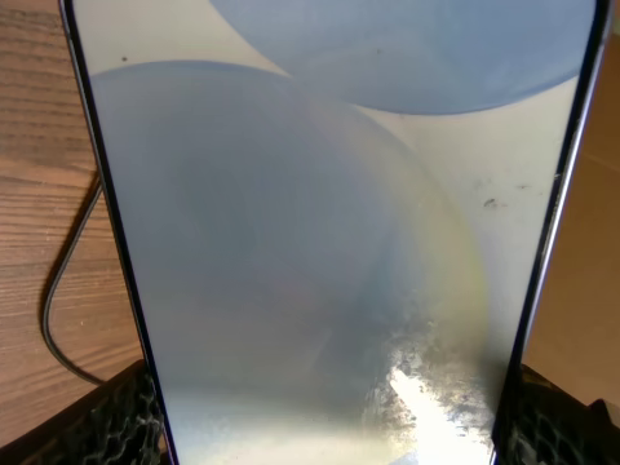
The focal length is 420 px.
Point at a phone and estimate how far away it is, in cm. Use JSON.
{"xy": [337, 137], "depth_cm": 6.6}
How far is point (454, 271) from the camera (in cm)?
7.5
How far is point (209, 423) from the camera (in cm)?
9.2
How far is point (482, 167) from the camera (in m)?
0.07
